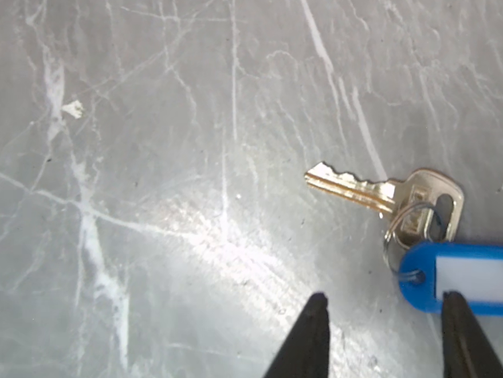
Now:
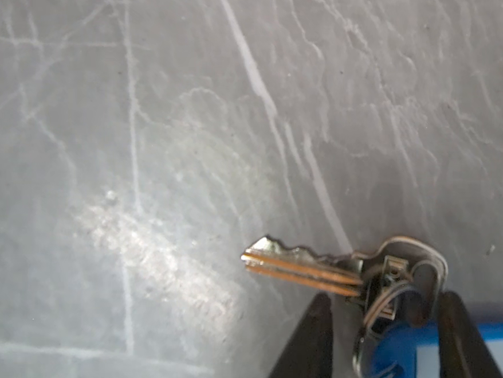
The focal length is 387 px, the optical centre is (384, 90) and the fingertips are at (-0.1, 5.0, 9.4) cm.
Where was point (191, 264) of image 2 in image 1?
[268, 179]
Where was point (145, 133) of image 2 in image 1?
[242, 82]
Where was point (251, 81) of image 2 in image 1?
[316, 46]
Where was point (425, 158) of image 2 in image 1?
[447, 109]
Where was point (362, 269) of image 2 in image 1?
[394, 193]
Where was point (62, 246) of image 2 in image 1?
[184, 160]
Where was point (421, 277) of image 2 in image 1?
[442, 204]
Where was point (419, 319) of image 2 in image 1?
[438, 237]
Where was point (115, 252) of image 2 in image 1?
[218, 166]
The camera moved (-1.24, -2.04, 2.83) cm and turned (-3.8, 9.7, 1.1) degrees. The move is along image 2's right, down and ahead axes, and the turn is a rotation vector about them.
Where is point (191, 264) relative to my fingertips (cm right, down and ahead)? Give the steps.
Match in image 1: (268, 179)
Lens distortion: small
With the camera's turn undone = (268, 179) rotated by (3.8, -9.7, -1.1) degrees = (196, 160)
Parallax in y = 160 − 264 = -104 px
Pixels from centre = 160 − 90 = 70 px
Depth = (focal length × move down − pixels from centre × move ahead) / parallax = (387 × (-2.04) − 70 × 2.83) / (-104) = (-789.48 − 198.1) / (-104) = -987.58 / (-104) = 9.5 cm
Right of the camera ≈ -4.8 cm
Down from the camera ≈ 4.0 cm
Offset = (right, down, depth) − fingertips = (-4.8, 4.0, 9.5) − (-0.1, 5.0, 9.4) = (-4.7, -1.0, 0.1) cm
Between the fingers? maybe
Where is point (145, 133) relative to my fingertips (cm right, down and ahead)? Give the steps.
Match in image 1: (242, 82)
Lens distortion: small
With the camera's turn undone = (242, 82) rotated by (3.8, -9.7, -1.1) degrees = (161, 58)
Parallax in y = 58 − 133 = -75 px
Pixels from centre = 58 − 90 = -32 px
Depth = (focal length × move down − pixels from centre × move ahead) / parallax = (387 × (-2.04) − (-32) × 2.83) / (-75) = (-789.48 − (-90.56)) / (-75) = -698.92 / (-75) = 9.3 cm
Right of the camera = (x − centre x) × depth / focal length = (145 − 384) × 9.3 / 387 = -5.7 cm
Down from the camera = (y − centre y) × depth / focal length = (133 − 90) × 9.3 / 387 = 1.0 cm
Offset = (right, down, depth) − fingertips = (-5.7, 1.0, 9.3) − (-0.1, 5.0, 9.4) = (-5.6, -4.0, -0.1) cm
Between the fingers? no
